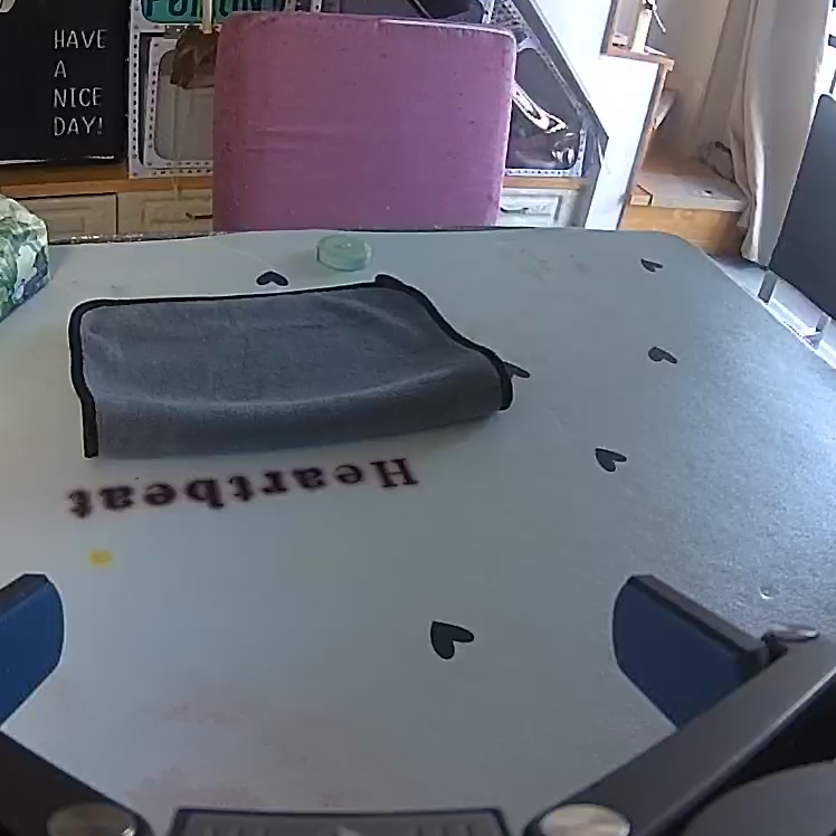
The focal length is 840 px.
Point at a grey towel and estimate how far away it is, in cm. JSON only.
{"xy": [305, 367], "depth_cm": 61.3}
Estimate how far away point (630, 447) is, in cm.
59.3
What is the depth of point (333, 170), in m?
1.951
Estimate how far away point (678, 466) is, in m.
0.580
